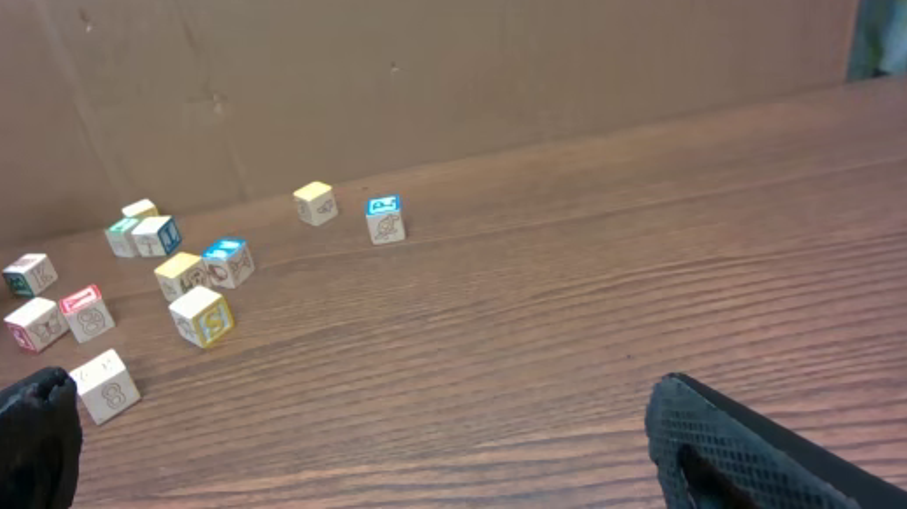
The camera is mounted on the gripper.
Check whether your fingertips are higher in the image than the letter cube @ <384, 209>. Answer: No.
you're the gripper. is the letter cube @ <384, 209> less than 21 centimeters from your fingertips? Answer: No.
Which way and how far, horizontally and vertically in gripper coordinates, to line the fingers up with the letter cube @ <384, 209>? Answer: Right 0.4 centimeters, down 14.3 centimeters.
